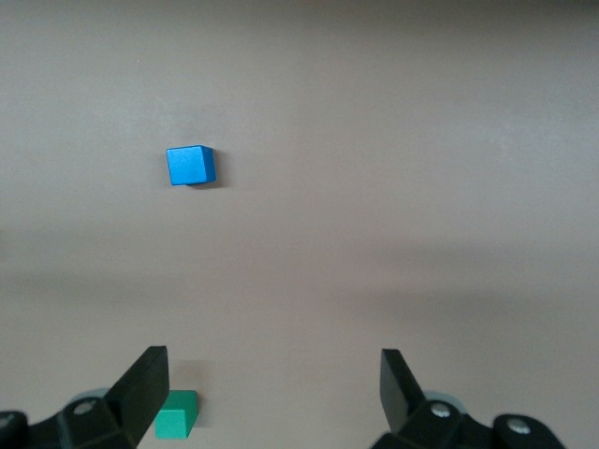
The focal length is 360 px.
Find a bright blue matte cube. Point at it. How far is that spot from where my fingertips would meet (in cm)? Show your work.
Where the fingertips would meet: at (278, 357), depth ~ 16.4 cm
Bright blue matte cube: at (190, 163), depth ~ 47.9 cm
Ahead = object depth - fingertip depth = 47.9 - 16.4 = 31.5 cm
Right of the fingertips ~ -13.7 cm
Down from the fingertips ~ -14.3 cm
Total distance = sqrt(ahead**2 + right**2 + down**2) = sqrt(31.5**2 + (-13.7)**2 + (-14.3)**2) = 37.2 cm
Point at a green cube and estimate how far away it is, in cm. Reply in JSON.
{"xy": [175, 418], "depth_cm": 54.7}
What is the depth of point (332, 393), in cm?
57.9
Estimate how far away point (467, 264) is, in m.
0.54
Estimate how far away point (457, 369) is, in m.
0.57
